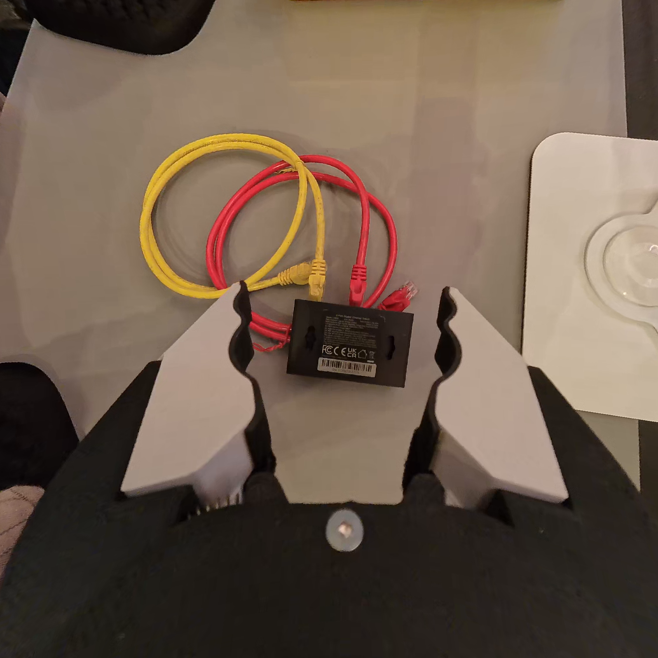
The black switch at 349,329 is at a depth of 0.216 m.
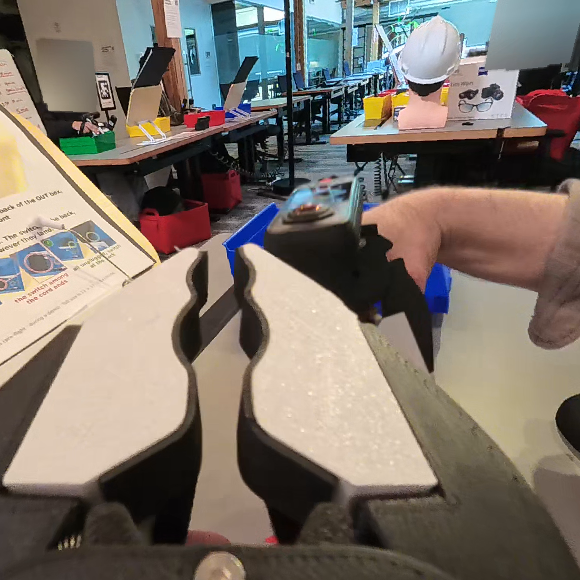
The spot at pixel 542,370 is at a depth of 0.500 m.
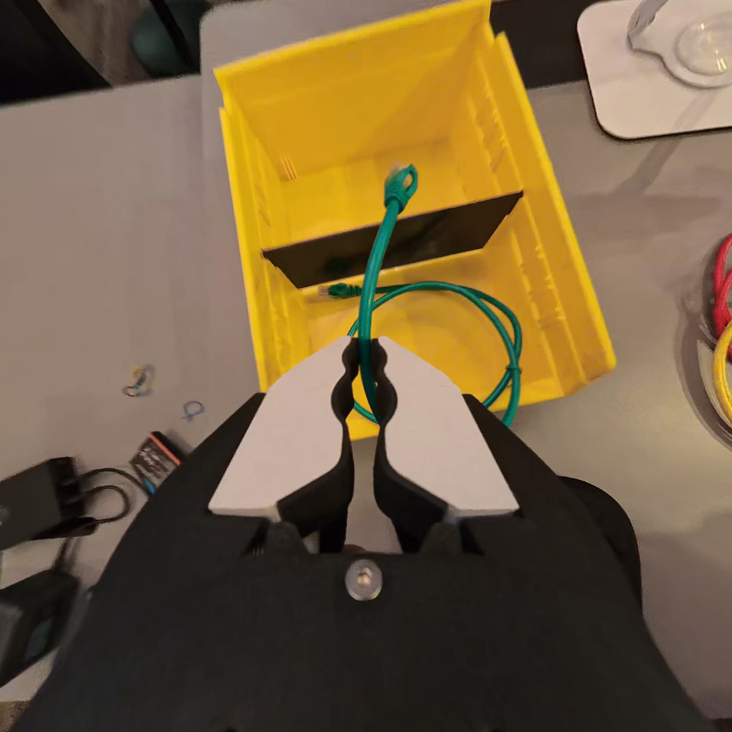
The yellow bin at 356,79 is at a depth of 0.254 m.
